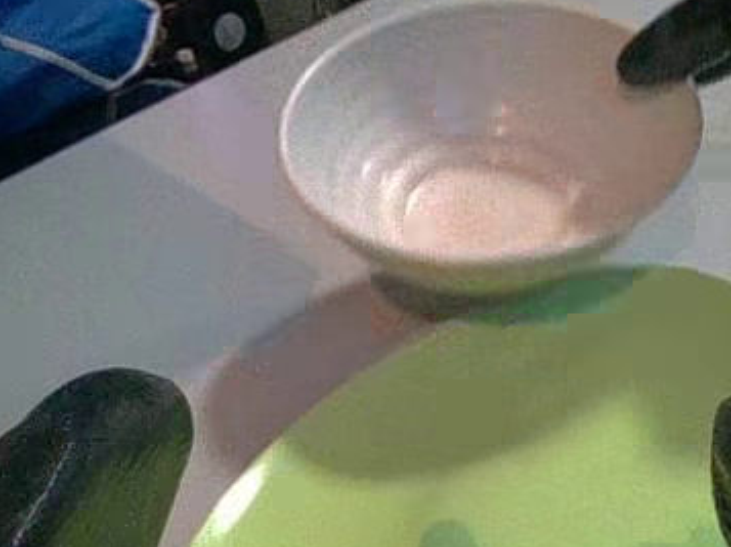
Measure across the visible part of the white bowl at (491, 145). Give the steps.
Actual size ≈ 15.7 cm
Edges: (299, 197), (692, 92)
Apparent size = sqrt((692 - 299)^2 + (197 - 92)^2) = 407 px
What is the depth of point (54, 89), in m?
0.782
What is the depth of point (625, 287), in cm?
32.2
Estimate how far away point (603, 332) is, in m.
0.313
